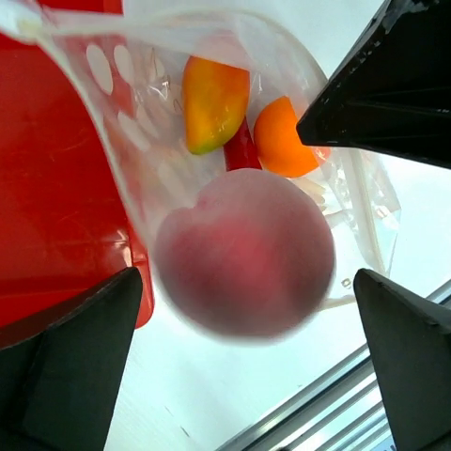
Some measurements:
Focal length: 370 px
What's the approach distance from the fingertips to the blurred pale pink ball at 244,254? Roughly 1.1 cm
